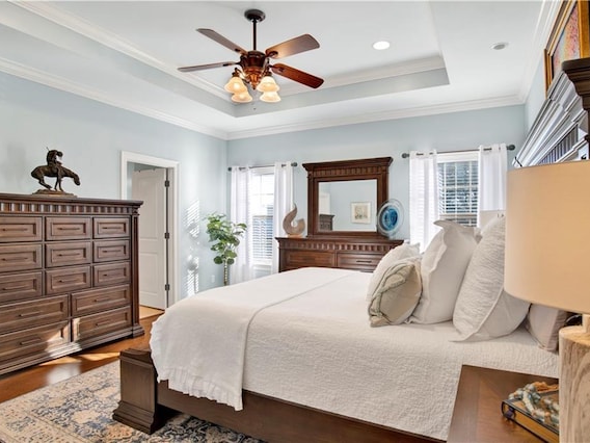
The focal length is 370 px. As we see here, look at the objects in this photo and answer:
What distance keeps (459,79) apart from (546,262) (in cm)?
361

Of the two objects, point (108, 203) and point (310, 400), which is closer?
point (310, 400)

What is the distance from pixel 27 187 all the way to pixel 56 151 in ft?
1.52

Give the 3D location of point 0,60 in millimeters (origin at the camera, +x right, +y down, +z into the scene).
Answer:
(-2591, -1412, 3250)

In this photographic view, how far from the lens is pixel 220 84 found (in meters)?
4.55

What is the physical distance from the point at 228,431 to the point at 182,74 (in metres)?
3.63

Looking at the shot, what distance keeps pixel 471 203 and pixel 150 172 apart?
4.42 metres

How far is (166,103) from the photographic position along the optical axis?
14.6 ft

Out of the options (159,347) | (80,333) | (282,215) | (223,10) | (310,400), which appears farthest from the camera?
(282,215)

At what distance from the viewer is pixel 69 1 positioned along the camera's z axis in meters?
2.83

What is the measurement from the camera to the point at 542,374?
4.41 ft

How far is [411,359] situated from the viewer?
151 cm

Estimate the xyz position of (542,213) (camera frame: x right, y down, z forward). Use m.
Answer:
(0.45, -0.01, 0.67)

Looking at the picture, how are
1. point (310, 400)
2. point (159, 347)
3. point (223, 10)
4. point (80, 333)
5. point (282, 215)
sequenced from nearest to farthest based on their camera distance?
point (310, 400)
point (159, 347)
point (223, 10)
point (80, 333)
point (282, 215)

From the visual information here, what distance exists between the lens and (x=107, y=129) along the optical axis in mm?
4241

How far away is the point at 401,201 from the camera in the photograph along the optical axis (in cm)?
473

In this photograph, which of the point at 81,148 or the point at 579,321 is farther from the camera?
the point at 81,148

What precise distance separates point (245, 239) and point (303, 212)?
109 centimetres

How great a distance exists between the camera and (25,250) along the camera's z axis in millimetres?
3113

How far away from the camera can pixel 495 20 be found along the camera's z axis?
8.63ft

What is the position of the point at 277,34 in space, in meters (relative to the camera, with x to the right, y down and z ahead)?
(-0.16, -1.72, 3.39)

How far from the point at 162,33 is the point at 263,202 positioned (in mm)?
2916

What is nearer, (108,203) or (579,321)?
(579,321)
